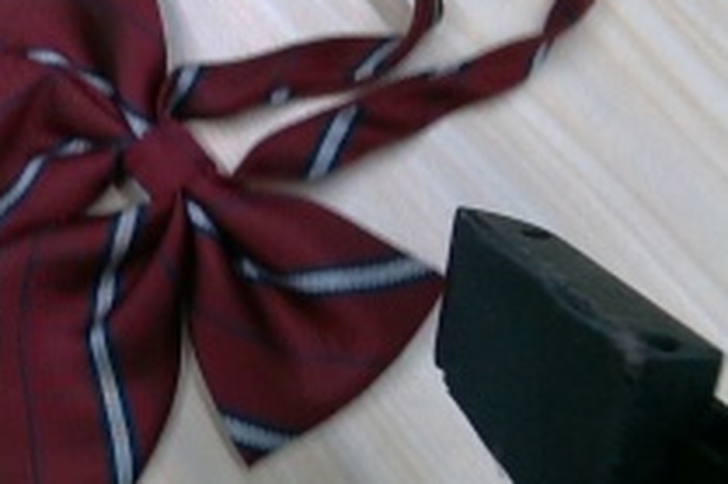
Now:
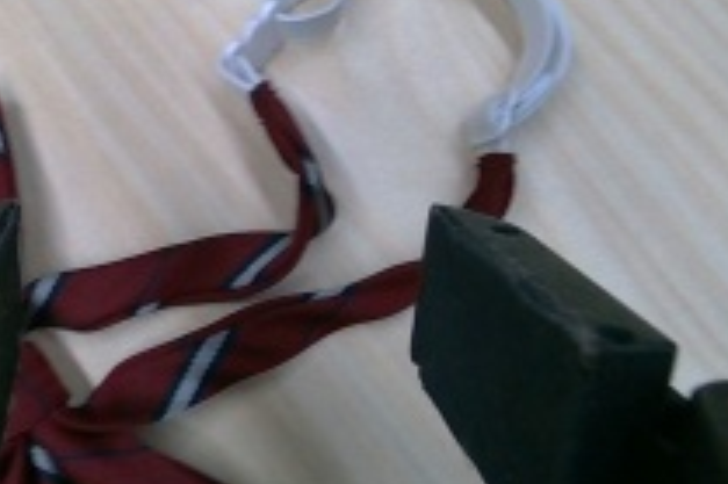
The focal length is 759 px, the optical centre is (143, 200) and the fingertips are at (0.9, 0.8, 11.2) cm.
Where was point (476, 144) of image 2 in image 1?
out of view
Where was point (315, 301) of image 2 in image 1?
[432, 80]
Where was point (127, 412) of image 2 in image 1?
[273, 174]
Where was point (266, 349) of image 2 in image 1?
[394, 122]
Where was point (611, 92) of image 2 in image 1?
out of view
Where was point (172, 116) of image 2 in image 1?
out of view
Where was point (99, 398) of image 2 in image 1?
[245, 166]
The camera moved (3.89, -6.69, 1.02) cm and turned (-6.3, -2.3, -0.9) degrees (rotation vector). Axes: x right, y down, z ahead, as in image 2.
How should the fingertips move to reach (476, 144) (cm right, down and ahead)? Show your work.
In image 1: out of view, so can't triangulate
Depth ≈ 16.8 cm
Right of the camera = (x - centre x) × depth / focal length = (476 - 143) × 16.8 / 759 = 7.4 cm
Down from the camera = (y - centre y) × depth / focal length = (144 - 200) × 16.8 / 759 = -1.2 cm
From the fingertips = (right, down, depth) - fingertips = (7.4, -1.2, 16.8) - (0.9, 0.8, 11.2) = (6.5, -2.0, 5.6) cm
Is that point where the fingertips would close? no
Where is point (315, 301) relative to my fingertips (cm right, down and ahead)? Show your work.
In image 1: (432, 80)
Lens distortion: small
Without the rotation = (432, 80) rotated by (6.3, 2.3, 0.9) degrees = (477, -5)
Parallax in y = -5 - 301 = -306 px
Pixels from centre = -5 - 200 = -205 px
Depth = (focal length × move down - pixels from centre × move ahead) / parallax = (759 × (-6.69) - (-205) × 1.02) / (-306) = (-5077.71 - (-209.1)) / (-306) = -4868.61 / (-306) = 15.9 cm
Right of the camera = (x - centre x) × depth / focal length = (315 - 143) × 15.9 / 759 = 3.6 cm
Down from the camera = (y - centre y) × depth / focal length = (301 - 200) × 15.9 / 759 = 2.1 cm
From the fingertips = (right, down, depth) - fingertips = (3.6, 2.1, 15.9) - (0.9, 0.8, 11.2) = (2.7, 1.3, 4.7) cm
Is that point where the fingertips would close? no
